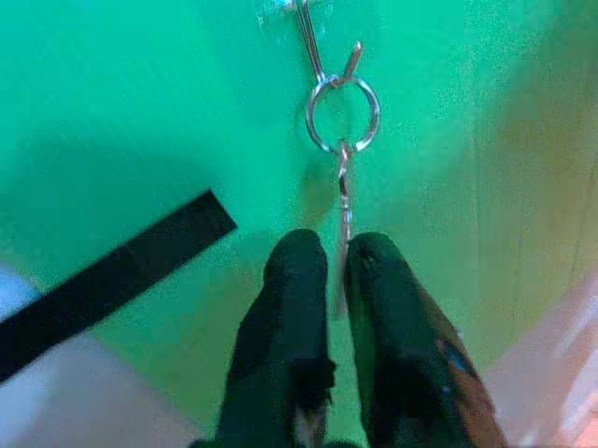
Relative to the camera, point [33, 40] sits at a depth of 7.7 cm.
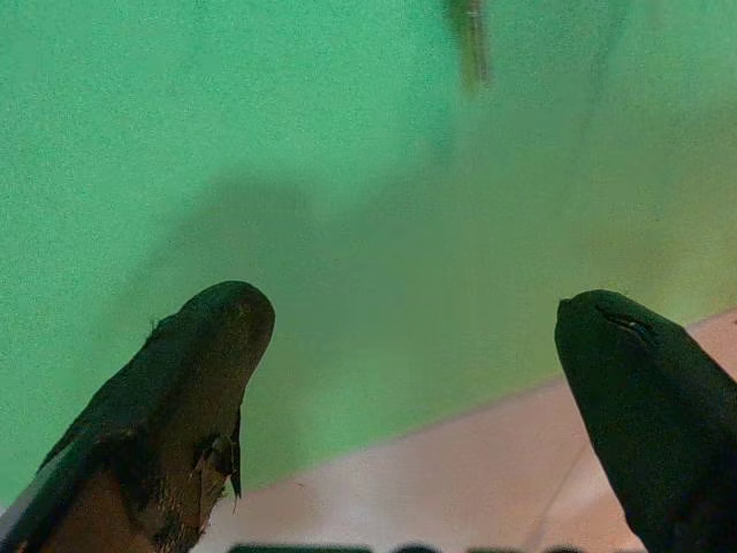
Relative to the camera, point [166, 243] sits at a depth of 17.3 cm.
